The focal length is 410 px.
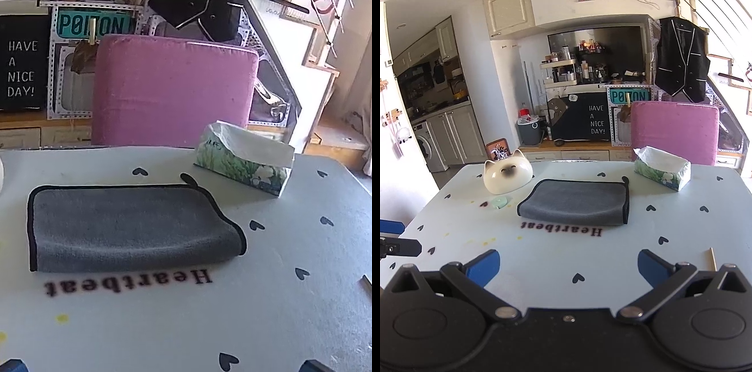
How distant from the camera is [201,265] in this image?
555mm

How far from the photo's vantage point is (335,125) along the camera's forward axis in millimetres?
2885

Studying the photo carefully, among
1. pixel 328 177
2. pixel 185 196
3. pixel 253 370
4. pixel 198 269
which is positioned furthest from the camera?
pixel 328 177

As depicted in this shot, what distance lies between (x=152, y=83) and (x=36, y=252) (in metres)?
1.38

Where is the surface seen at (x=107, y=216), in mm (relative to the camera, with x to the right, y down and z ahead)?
(-115, 44, 584)

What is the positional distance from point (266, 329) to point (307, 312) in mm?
75

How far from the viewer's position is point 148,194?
65.8 cm

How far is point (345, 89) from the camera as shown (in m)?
2.96

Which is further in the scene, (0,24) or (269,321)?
(0,24)

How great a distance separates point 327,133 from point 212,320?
249.4 cm

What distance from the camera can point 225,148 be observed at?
2.328 feet

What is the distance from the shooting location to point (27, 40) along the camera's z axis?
67.42 inches

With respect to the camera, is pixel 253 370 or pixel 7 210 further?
pixel 7 210

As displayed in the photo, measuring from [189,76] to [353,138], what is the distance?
1.55 m

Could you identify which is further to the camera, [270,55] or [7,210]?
[270,55]

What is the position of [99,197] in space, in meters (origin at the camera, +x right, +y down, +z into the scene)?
(-0.134, 0.017, 0.625)

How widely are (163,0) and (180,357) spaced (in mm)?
1664

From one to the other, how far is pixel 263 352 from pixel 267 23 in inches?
74.11

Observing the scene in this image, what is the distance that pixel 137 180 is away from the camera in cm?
70.1

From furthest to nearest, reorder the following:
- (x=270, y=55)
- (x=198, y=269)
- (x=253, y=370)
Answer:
(x=270, y=55), (x=198, y=269), (x=253, y=370)

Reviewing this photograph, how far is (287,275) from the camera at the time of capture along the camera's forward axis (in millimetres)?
576

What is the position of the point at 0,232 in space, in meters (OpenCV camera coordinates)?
(-0.259, 0.058, 0.525)

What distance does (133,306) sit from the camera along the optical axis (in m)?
0.47
